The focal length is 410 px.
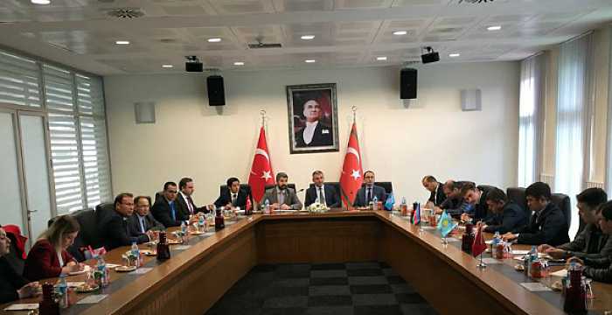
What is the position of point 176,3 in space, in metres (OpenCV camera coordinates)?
(-1.18, -1.40, 3.70)

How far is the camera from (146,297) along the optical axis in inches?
99.0

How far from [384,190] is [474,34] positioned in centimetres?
239

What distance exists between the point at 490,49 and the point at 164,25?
4719 millimetres

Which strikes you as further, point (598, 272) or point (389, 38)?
point (389, 38)

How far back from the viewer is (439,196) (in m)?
5.71

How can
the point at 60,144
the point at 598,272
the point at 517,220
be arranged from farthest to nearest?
the point at 60,144
the point at 517,220
the point at 598,272

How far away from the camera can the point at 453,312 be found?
125 inches

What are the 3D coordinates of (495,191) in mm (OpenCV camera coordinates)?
(1784, 317, 3828)

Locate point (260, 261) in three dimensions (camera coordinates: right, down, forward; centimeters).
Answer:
(-61, 138, 540)

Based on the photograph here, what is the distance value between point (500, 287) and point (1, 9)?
4566 millimetres

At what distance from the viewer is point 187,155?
24.7ft

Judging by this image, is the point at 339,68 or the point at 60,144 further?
the point at 339,68

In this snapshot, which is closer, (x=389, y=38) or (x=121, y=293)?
(x=121, y=293)

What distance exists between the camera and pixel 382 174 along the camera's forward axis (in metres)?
7.57

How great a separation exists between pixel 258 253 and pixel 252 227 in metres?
0.40

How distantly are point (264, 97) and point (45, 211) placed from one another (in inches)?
152

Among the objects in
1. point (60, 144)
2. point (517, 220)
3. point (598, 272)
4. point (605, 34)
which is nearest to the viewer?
point (598, 272)

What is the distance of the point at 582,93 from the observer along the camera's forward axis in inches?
217

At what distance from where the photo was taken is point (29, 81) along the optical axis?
549 centimetres

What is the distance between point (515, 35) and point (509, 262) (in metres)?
3.79

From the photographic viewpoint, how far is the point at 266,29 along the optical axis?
4.65 m

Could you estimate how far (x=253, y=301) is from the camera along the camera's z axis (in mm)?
4078
